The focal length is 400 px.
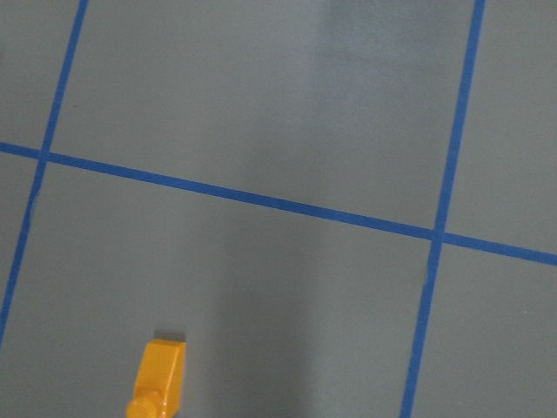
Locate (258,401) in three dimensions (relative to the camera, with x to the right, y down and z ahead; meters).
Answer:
(-0.020, 0.180, 0.374)

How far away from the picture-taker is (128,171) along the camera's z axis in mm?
405

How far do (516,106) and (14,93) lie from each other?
1.658 feet

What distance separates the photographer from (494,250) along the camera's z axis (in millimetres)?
365

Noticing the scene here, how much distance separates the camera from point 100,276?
0.399 meters

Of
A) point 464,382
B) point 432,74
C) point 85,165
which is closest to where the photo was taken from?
point 464,382

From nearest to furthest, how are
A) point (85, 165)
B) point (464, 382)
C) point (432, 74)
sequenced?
point (464, 382) < point (432, 74) < point (85, 165)

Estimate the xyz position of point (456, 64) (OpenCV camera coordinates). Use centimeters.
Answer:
(16.8, -13.6, 38.3)

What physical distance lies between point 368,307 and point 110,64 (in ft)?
1.167

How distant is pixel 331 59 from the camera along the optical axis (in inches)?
15.55

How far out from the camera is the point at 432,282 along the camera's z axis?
0.368 m

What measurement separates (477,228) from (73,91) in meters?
0.423

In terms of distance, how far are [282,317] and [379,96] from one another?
0.756ft

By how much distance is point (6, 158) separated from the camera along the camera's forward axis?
16.52 inches

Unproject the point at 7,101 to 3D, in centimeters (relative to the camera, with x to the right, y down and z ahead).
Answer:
(-28.9, -11.3, 42.5)

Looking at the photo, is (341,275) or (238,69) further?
(238,69)

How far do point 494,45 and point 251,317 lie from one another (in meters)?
0.346

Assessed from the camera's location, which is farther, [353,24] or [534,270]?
[353,24]

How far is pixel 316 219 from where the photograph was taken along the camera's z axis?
383 millimetres

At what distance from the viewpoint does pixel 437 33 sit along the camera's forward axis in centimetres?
38.7

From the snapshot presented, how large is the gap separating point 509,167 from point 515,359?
172 millimetres

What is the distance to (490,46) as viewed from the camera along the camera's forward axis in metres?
0.381

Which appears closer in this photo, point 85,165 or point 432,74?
point 432,74
